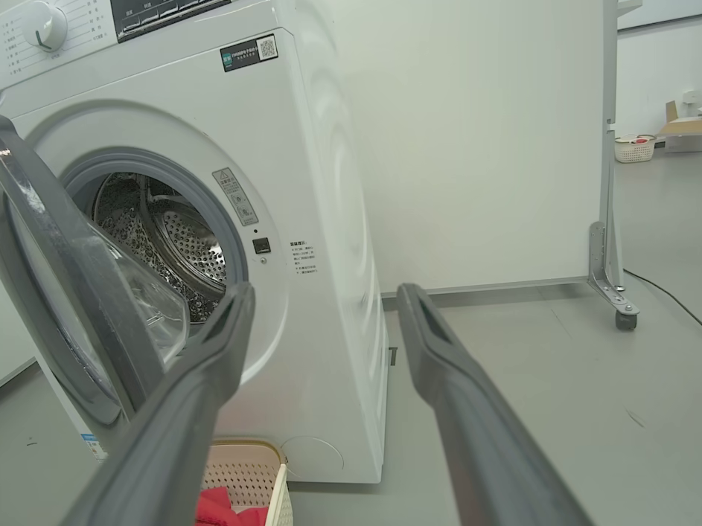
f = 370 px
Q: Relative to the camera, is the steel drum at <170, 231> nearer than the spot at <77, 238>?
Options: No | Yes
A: No
